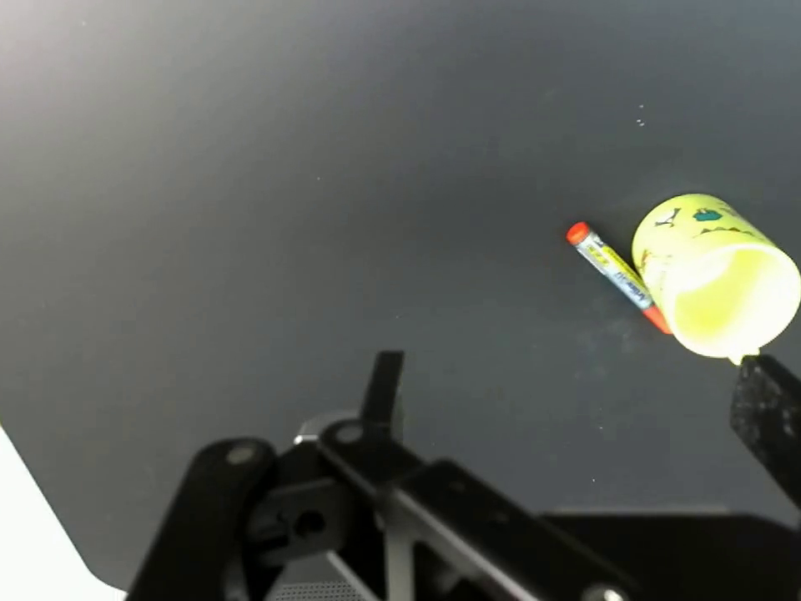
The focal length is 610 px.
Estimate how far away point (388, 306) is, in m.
0.51
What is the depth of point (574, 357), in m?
0.54
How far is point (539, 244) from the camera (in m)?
0.48
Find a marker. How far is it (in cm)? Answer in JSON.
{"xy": [587, 243], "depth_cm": 46.5}
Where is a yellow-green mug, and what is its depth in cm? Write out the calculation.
Pixel: (721, 276)
Edges: (643, 220), (776, 336)
Size in the image = sqrt((776 - 643)^2 + (336 - 220)^2) = 176 px
Real size ≈ 12.4 cm
Distance = focal length * real size / size in the image = 610 * 12.4 / 176 = 43.0 cm
